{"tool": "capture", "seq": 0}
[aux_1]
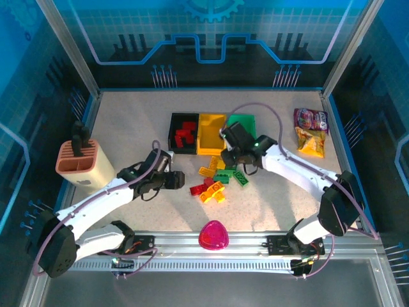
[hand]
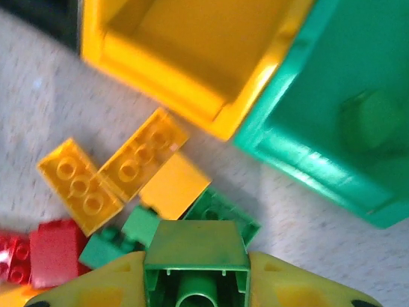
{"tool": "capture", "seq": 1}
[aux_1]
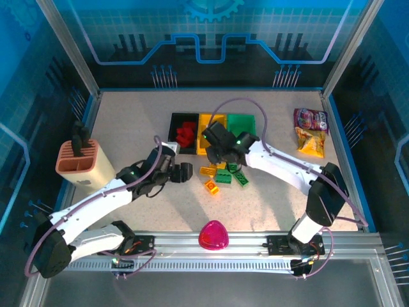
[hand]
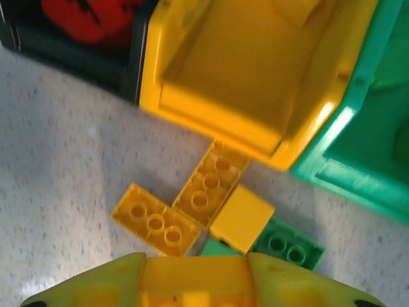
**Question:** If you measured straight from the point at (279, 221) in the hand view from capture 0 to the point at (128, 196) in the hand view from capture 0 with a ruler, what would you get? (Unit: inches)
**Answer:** 4.6 inches

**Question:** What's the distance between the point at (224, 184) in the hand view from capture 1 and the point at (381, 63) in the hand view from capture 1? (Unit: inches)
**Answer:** 5.8 inches

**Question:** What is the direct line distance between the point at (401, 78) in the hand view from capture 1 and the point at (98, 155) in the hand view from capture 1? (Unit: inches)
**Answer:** 9.6 inches

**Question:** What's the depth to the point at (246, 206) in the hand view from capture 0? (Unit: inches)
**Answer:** 9.0 inches

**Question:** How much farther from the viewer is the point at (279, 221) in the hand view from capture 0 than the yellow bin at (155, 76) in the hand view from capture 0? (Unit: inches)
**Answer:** 1.3 inches

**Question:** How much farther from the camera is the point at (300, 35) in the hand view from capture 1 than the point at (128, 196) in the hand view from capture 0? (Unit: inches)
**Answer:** 2.1 inches

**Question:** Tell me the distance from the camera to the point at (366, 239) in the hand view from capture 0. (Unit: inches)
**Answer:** 9.0 inches

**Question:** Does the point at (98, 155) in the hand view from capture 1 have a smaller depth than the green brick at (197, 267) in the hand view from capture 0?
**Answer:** No

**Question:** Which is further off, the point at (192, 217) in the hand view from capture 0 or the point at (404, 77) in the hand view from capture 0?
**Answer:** The point at (404, 77) in the hand view from capture 0

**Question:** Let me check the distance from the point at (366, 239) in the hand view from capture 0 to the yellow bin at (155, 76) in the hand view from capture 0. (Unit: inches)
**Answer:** 7.9 inches

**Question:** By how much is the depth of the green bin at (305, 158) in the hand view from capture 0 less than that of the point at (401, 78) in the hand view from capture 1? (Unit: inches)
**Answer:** 1.2 inches

